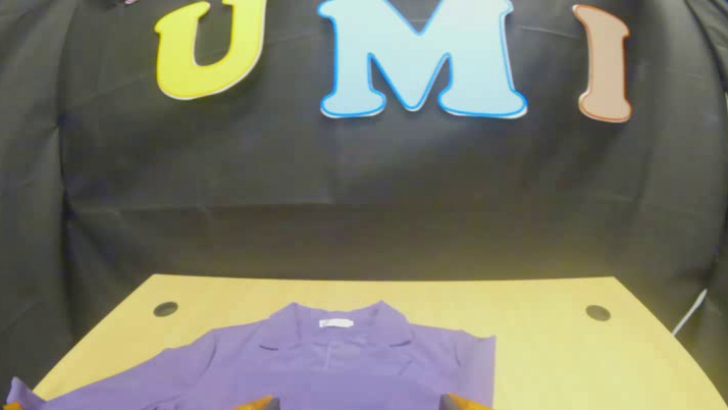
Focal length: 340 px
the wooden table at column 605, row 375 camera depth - 31.7cm
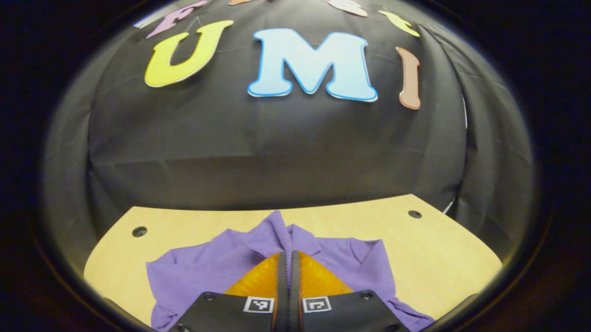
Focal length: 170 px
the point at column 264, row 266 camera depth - 10.4cm
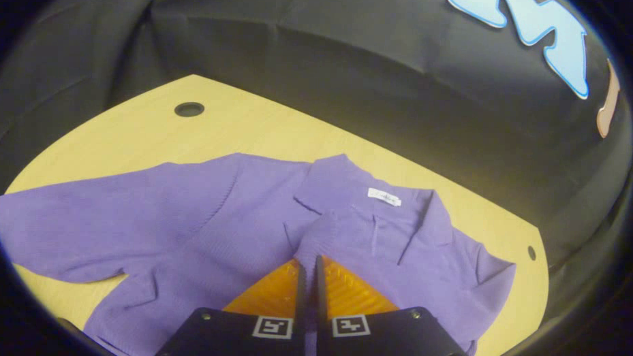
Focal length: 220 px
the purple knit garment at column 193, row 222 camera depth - 18.2cm
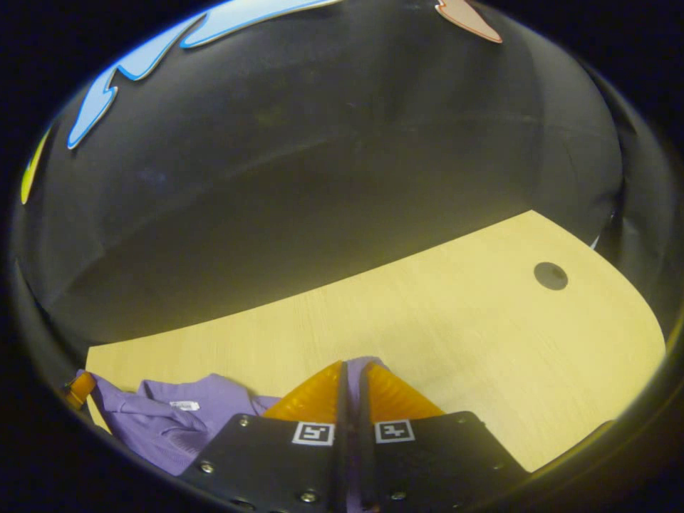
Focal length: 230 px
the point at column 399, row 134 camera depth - 18.3cm
